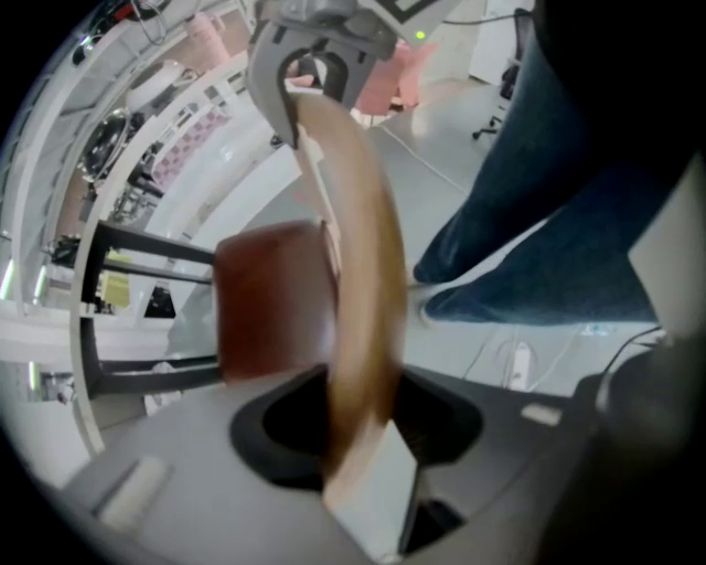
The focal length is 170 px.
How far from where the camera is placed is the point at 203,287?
865 millimetres

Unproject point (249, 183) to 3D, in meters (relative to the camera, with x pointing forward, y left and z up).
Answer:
(1.094, 0.842, 0.801)

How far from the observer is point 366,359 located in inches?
3.02

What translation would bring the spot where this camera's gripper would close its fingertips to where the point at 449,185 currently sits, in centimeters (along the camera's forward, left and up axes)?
(63.7, -50.6, 57.5)

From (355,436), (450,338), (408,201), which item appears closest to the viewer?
(355,436)

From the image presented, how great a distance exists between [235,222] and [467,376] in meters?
1.69

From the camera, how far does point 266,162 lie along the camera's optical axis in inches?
43.77

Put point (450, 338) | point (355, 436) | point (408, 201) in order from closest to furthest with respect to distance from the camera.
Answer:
point (355, 436) < point (450, 338) < point (408, 201)

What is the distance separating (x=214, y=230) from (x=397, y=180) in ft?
4.56

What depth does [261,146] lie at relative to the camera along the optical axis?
4.338 ft

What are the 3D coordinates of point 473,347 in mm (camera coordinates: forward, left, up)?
(617, -532, -287)

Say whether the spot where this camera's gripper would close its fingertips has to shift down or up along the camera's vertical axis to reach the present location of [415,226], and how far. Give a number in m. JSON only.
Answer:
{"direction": "up", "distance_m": 0.324}

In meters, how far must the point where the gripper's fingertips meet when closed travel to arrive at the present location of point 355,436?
0.05

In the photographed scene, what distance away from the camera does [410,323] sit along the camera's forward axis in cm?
68.7

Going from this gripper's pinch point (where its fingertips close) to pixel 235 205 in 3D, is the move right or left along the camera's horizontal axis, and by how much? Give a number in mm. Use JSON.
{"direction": "left", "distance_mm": 942}

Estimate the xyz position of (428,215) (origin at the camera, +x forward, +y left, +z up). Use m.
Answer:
(0.746, -0.367, 0.331)

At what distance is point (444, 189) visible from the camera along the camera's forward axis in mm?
749

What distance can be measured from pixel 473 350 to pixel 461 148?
3.880ft

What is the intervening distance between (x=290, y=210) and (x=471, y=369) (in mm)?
1208

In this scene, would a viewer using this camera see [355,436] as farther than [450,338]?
No

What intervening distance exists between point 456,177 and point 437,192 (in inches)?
7.00

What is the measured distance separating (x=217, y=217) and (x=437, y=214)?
5.201 feet

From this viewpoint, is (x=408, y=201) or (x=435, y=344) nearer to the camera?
(x=435, y=344)

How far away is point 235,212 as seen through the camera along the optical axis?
3.478 ft

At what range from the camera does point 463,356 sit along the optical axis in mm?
616

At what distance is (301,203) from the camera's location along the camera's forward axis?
84.9cm
